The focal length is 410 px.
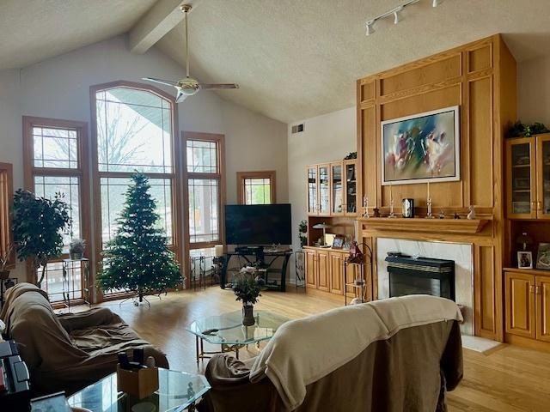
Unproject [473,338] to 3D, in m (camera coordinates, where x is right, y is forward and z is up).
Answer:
(2.32, 4.83, -1.56)

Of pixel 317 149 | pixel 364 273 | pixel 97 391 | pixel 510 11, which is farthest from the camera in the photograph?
pixel 317 149

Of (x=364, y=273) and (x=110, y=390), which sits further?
(x=364, y=273)

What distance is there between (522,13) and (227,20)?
3776 millimetres

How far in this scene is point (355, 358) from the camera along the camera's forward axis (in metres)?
2.33

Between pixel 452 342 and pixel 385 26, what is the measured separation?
12.6 ft

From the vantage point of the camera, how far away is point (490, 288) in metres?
4.82

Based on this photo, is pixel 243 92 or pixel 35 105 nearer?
pixel 35 105

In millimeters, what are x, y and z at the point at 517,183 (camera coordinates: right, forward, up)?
(2753, 4676, 258)

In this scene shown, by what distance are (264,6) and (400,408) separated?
4952 millimetres

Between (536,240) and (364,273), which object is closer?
(536,240)

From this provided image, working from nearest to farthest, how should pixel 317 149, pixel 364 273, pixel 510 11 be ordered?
pixel 510 11 → pixel 364 273 → pixel 317 149

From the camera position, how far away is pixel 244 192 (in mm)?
8703

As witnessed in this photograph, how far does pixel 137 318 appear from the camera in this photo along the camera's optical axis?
6.05 meters

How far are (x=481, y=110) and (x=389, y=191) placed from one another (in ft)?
5.28

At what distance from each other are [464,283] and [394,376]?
118 inches

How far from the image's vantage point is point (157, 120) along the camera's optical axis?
783 cm

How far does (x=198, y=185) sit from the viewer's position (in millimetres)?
8250

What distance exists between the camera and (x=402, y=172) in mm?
5688

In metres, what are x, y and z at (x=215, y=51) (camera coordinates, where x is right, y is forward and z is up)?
(-1.01, 7.00, 2.62)

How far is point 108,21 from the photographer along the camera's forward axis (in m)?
6.25

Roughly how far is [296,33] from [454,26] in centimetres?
206

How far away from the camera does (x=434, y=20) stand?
4738mm
